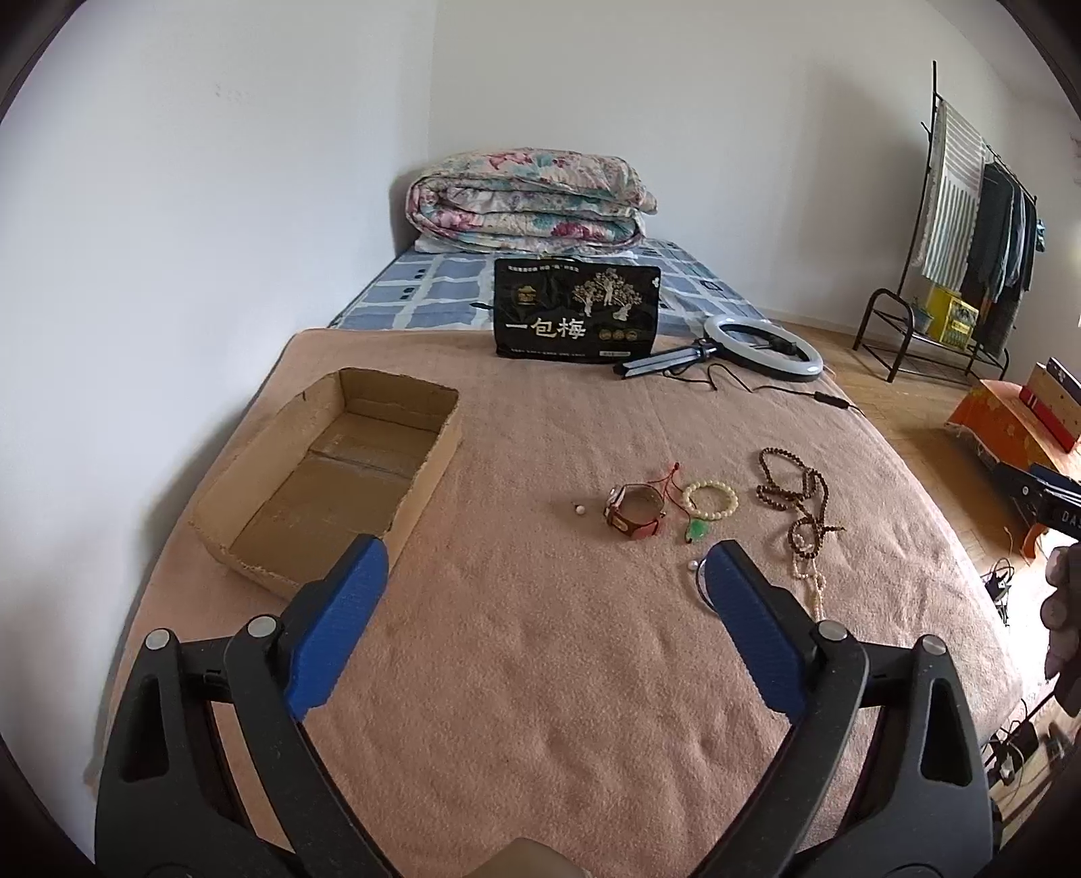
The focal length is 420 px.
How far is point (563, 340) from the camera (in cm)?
60.5
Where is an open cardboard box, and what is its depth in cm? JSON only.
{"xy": [338, 473], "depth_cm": 39.2}
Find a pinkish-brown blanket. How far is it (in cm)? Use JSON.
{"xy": [541, 676], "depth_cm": 25.8}
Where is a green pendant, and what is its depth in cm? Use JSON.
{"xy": [696, 532], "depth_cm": 36.9}
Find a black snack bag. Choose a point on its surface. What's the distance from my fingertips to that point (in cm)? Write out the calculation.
Where the fingertips would meet: pixel (540, 534), depth ≈ 13.1 cm
Black snack bag: pixel (576, 308), depth ≈ 57.7 cm
Forward = object depth − fingertip depth = 57.7 − 13.1 = 44.6 cm
Right of the fingertips ≈ 5.0 cm
Down from the fingertips ≈ -20.2 cm
Distance = √(forward² + right² + down²) = √(44.6² + 5.0² + (-20.2)²) = 49.2 cm
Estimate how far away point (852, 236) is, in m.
1.56
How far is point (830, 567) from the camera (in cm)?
33.1
